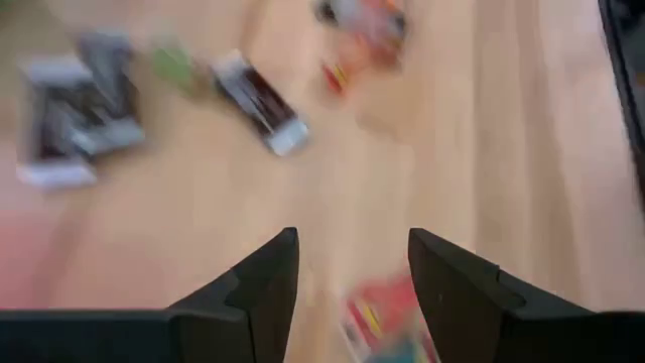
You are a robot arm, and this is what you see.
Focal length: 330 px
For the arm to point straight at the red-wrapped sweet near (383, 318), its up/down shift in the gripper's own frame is 2.9 inches down.
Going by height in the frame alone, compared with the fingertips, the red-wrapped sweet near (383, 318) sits lower.
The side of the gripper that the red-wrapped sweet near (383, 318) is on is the right.
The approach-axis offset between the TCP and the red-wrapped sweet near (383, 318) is 1.8 inches.
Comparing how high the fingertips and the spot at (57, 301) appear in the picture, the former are higher.
